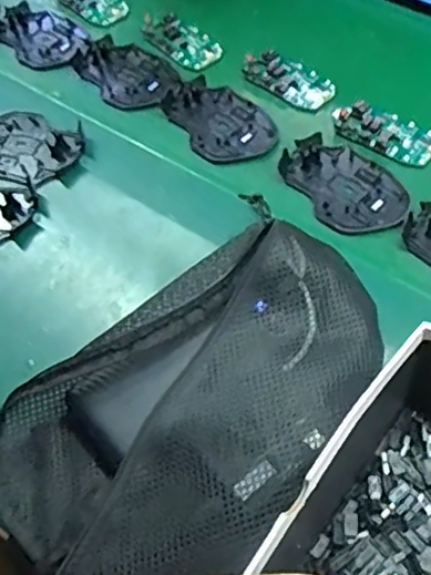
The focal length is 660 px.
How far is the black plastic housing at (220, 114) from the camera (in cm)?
60.7
